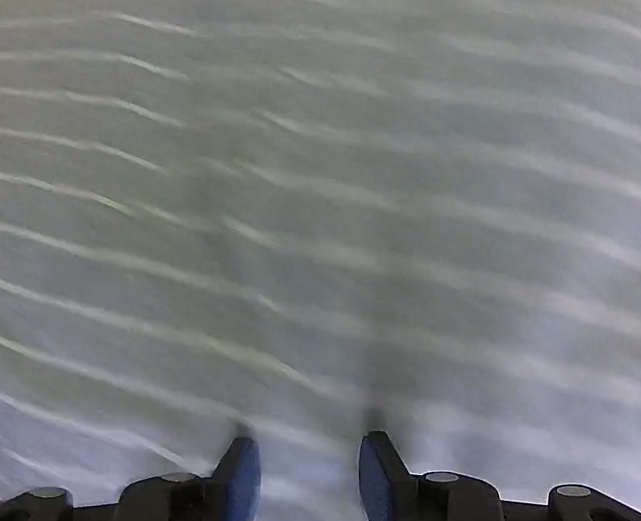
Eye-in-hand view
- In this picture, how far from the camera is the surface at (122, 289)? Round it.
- About 7 inches.
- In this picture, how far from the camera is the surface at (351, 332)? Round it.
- About 6 inches.
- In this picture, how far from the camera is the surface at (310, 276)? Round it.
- About 6 inches.
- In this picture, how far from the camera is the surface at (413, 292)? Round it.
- About 6 inches.
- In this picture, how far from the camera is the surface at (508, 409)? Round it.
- About 6 inches.
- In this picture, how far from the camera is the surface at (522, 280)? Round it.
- About 6 inches.
